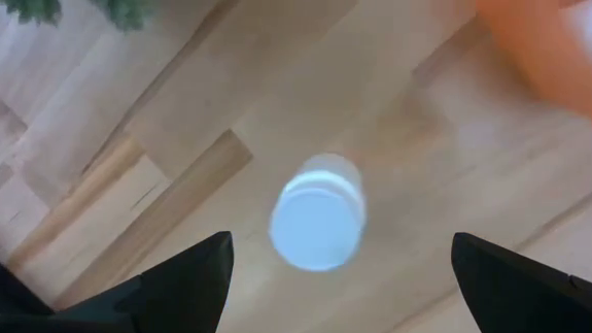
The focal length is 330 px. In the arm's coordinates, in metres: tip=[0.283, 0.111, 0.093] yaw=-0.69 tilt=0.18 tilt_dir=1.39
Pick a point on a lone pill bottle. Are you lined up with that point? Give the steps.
Lone pill bottle: at (318, 210)
Where the gripper would land: (345, 227)
Offset right in the picture: about -0.011 m
Offset up in the picture: about 0.007 m
Picture right, in the arm's axes = (cos(yaw), sin(yaw)) = (cos(-0.69), sin(-0.69)) = (0.771, -0.637)
Picture up, in the arm's axes = (-sin(yaw), cos(yaw)) = (0.637, 0.771)
Move = offset right * picture right + offset up * picture up = -0.011 * (0.771, -0.637) + 0.007 * (0.637, 0.771) = (-0.004, 0.012) m
Goal = tip + move = (0.283, 0.111) + (-0.004, 0.012) = (0.279, 0.123) m
Length of the move = sqrt((-0.004)^2 + 0.012^2) = 0.013 m
Lined up (within 0.02 m)? 0.013 < 0.02, so yes
